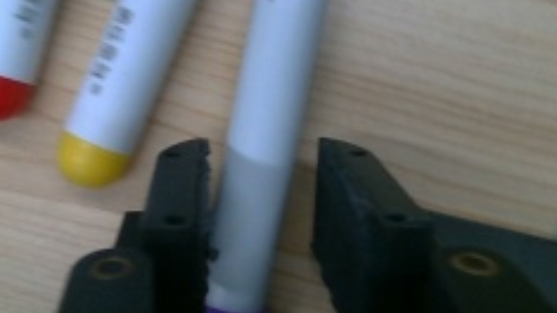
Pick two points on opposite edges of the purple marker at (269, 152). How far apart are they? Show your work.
Real span: about 1.4 cm
Edge pixels: (229, 144), (294, 158)
Apparent span = sqrt((294 - 229)^2 + (158 - 144)^2) = 66 px
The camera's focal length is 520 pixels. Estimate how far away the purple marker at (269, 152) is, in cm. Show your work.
Depth = focal length * real span / apparent span = 520 * 1.4 / 66 = 11.0 cm
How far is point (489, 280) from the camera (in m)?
0.06
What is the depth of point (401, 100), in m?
0.11
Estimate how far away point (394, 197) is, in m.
0.07
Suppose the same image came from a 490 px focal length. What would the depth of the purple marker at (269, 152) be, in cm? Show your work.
Depth = focal length * real span / apparent span = 490 * 1.4 / 66 = 10.4 cm
